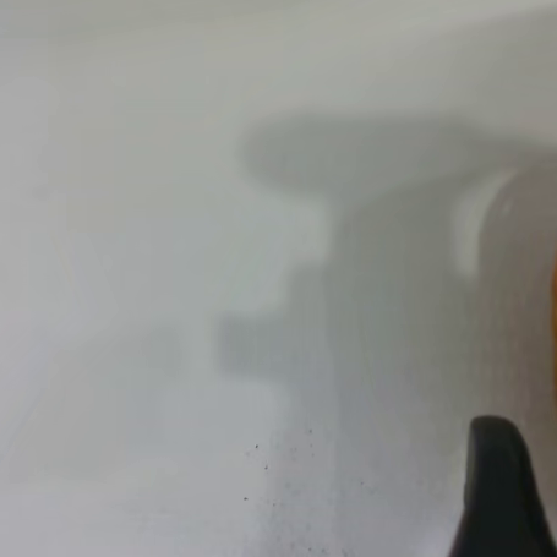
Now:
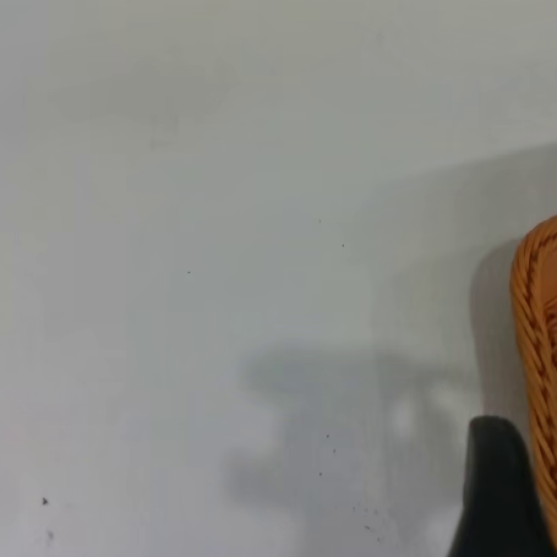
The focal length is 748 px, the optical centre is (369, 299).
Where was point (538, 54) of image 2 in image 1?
out of view
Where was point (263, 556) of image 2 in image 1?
out of view
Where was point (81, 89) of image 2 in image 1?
out of view
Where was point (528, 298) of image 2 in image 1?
out of view
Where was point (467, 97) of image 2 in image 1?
out of view
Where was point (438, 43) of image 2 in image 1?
out of view
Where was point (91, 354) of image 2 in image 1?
out of view
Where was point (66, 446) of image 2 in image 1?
out of view
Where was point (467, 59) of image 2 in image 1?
out of view
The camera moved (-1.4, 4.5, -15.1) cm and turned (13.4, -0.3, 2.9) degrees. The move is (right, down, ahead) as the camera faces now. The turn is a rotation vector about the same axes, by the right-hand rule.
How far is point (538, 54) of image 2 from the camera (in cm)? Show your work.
In image 1: out of view, so can't triangulate
Depth by eye ≈ 48.1 cm
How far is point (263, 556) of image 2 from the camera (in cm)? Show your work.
In image 1: out of view, so can't triangulate
Depth by eye ≈ 42.2 cm
